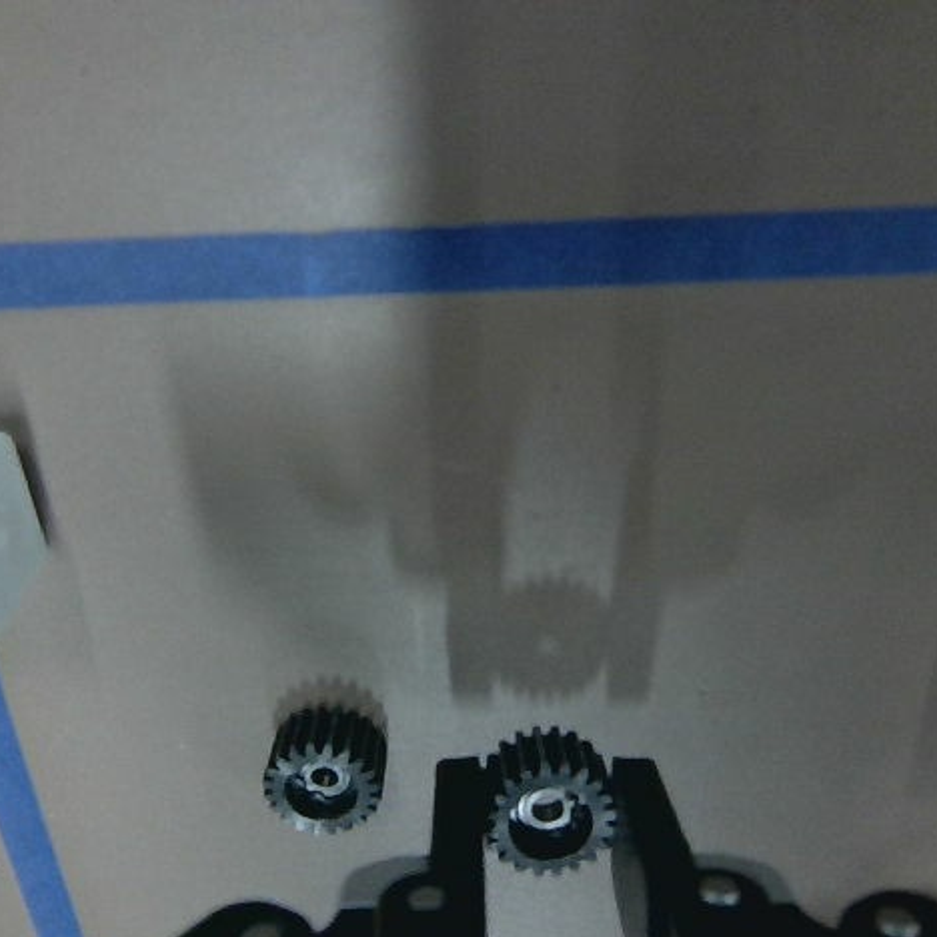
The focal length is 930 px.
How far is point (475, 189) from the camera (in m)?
0.134
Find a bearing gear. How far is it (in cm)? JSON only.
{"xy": [551, 821], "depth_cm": 13.8}
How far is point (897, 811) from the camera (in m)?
0.183
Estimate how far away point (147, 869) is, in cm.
19.2
